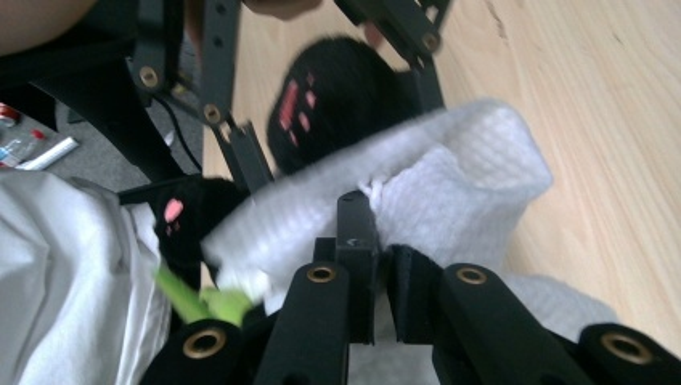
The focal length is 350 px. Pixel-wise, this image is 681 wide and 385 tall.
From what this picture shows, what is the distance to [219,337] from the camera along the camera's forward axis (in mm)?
57

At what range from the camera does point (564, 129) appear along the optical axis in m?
0.25

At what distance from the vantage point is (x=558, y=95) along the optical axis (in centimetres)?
26.0

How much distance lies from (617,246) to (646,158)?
0.225 feet

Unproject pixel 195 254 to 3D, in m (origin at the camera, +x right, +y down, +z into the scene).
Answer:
(-0.066, 0.028, 0.160)

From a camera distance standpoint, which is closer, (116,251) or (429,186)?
(429,186)

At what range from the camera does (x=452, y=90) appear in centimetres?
27.5

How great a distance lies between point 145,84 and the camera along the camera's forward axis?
0.11 meters

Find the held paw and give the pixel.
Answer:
[322, 105]

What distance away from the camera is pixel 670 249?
21.1 cm

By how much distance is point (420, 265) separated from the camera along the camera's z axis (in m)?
0.08

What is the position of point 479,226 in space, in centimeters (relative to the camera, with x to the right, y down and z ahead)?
(3.9, 0.9, 9.7)

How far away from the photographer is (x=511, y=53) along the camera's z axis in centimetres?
28.0

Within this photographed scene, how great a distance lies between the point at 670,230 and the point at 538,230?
76 millimetres

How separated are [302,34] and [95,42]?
0.587 ft

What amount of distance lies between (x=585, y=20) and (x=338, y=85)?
0.28m

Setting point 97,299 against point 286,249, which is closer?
point 286,249

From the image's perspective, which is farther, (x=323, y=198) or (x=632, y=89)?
(x=632, y=89)

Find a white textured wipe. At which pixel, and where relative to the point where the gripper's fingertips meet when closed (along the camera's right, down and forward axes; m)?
(450, 175), offset (0.023, -0.013, -0.012)
